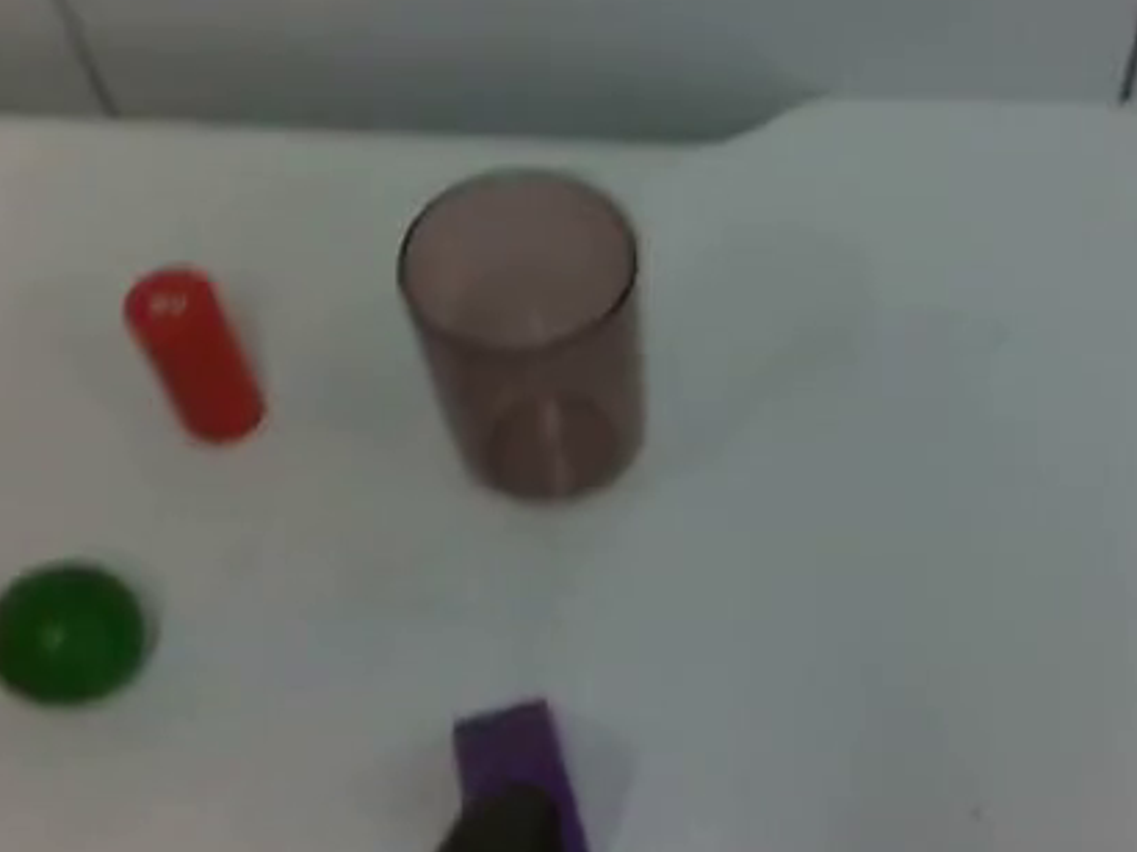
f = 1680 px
If the robot picked up the purple block at column 507, row 745, would it need to carry it left or right to reach the red cylinder? left
Which direction in the image, down or up, should the red cylinder be moved toward the purple block at column 507, row 745? down
Is the red cylinder narrow enough to be grasped by fingers that can open only to 0.04 meters? True or false? true
